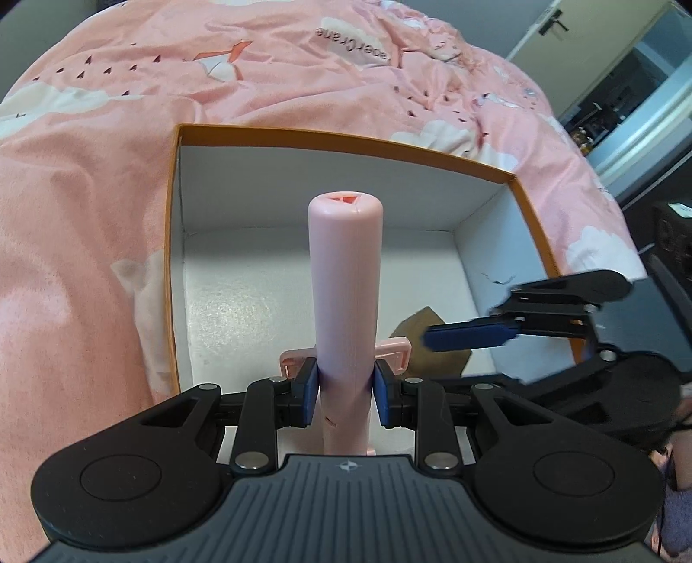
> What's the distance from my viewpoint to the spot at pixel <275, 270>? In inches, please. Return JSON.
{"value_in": 10.7}
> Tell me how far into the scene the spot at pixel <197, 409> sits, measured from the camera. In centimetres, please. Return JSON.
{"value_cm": 7.9}
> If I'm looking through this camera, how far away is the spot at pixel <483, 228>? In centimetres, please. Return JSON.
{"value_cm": 32.2}
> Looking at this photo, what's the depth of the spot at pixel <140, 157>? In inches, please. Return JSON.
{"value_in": 8.2}
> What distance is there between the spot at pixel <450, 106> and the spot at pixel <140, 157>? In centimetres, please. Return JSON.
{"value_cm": 50.5}
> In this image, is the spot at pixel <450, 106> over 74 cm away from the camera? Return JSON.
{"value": false}
